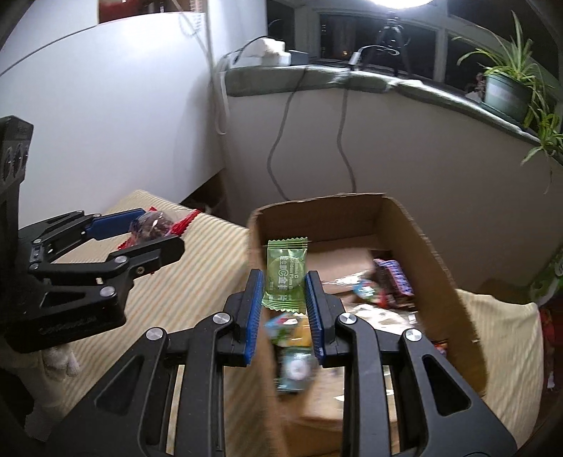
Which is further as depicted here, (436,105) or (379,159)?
(379,159)

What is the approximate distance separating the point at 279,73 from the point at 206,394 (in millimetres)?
544

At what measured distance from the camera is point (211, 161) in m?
0.63

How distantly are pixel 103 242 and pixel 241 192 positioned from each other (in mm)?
481

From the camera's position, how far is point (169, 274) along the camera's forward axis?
0.25 metres

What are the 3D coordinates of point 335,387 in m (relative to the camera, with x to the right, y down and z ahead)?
(0.039, 0.116, 0.125)

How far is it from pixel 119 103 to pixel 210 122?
0.953ft

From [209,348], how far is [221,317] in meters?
0.02

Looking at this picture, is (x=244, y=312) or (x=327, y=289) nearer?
(x=244, y=312)

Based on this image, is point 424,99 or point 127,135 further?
point 127,135

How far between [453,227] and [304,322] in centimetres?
50.0

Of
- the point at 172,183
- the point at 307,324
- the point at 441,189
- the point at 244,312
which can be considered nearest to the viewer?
the point at 244,312

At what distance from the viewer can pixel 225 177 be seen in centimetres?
70.4

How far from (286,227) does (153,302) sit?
18.5cm

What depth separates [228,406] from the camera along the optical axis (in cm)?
14.4

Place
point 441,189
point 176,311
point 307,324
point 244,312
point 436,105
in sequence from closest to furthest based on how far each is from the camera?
1. point 244,312
2. point 307,324
3. point 176,311
4. point 436,105
5. point 441,189

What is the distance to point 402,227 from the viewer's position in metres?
0.23

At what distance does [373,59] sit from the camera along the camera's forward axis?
377mm

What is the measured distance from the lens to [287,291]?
12.5 centimetres

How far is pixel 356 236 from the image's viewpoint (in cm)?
27.7

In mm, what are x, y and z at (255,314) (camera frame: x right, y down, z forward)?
(-11, 37, 89)

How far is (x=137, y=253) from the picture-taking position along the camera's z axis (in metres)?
0.10

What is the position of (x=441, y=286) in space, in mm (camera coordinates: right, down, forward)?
(151, 57, 163)
